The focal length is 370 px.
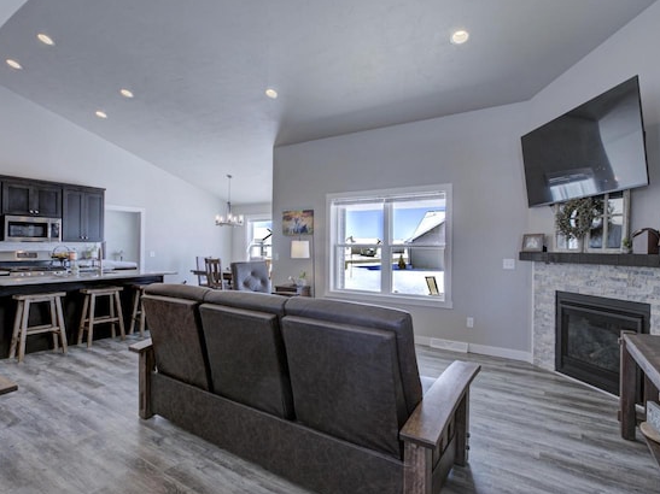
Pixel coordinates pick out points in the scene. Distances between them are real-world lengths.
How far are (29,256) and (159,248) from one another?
249 cm

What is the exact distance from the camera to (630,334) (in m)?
2.52

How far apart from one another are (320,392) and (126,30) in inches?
172

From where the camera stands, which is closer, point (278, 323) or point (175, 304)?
point (278, 323)

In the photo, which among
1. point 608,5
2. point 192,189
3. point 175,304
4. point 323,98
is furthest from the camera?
point 192,189

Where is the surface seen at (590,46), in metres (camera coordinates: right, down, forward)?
(2.36, -1.82, 3.40)

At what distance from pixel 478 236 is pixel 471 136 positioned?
4.04 feet

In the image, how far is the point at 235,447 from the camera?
2.13 meters

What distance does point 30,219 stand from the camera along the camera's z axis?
19.6 feet

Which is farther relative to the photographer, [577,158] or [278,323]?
[577,158]

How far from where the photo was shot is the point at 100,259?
504 centimetres

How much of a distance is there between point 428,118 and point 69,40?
4534 millimetres

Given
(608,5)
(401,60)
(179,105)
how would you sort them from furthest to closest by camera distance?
(179,105) → (401,60) → (608,5)

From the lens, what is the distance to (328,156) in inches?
223

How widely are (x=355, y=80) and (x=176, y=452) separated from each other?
385 centimetres

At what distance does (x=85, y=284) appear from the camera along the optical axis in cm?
467

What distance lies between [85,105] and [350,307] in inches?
257

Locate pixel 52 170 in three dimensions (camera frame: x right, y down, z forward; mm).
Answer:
(-5033, -1388, 6485)

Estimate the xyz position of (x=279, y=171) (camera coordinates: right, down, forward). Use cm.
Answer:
(-87, -128, 621)

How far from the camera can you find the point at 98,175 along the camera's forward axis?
7.13 m

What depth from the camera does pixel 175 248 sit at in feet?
28.5

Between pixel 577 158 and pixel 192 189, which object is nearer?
pixel 577 158

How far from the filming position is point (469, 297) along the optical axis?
4.62 m
